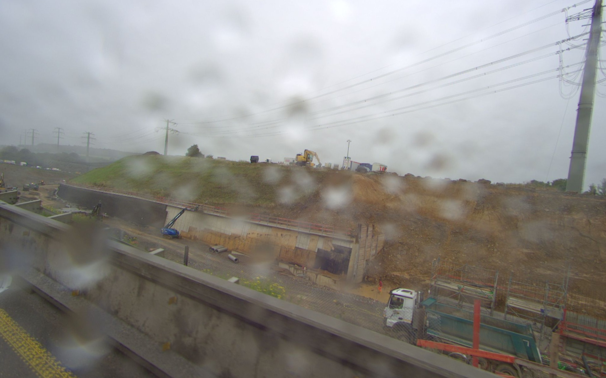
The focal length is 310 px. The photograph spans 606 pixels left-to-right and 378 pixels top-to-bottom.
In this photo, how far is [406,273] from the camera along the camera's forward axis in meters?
42.1

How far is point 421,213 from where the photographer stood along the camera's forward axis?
173 feet

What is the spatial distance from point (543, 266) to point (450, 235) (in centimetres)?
1157

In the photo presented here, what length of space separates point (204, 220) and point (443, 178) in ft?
148

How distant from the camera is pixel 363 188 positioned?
52.7 meters

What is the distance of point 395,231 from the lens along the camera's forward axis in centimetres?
4822

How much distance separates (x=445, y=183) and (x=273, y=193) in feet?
103

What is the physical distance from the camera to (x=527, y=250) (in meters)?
42.6

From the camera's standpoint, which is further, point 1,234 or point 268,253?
point 268,253

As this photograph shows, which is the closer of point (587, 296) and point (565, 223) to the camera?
point (587, 296)

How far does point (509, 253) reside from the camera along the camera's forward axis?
4181cm

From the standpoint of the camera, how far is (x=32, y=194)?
11.3 meters

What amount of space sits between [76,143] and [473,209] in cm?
5218

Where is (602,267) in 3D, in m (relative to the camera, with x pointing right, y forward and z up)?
(37.70, 39.43, -8.60)

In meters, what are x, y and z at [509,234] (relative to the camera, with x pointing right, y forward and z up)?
(29.97, 45.51, -5.16)

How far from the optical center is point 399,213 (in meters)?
51.6

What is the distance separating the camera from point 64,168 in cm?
1186

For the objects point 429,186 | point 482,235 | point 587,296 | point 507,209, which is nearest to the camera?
point 587,296

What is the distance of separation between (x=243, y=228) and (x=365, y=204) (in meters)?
19.9

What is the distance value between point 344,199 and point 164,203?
40.2 m

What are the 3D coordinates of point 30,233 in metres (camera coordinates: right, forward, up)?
(-9.86, 11.23, -1.24)

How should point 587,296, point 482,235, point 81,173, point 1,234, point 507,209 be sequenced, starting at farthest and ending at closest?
point 507,209 > point 482,235 > point 587,296 > point 81,173 > point 1,234
